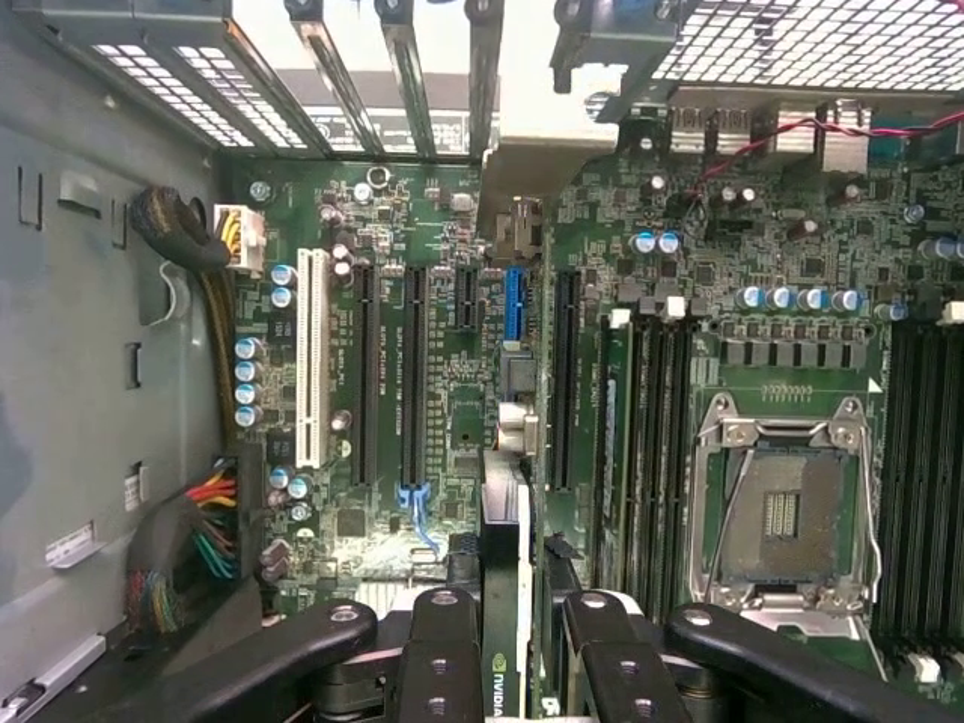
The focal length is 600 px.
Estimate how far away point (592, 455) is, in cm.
24.8
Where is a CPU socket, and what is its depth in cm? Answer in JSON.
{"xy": [780, 533], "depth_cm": 25.1}
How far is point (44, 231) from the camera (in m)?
0.144
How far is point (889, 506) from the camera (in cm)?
24.8
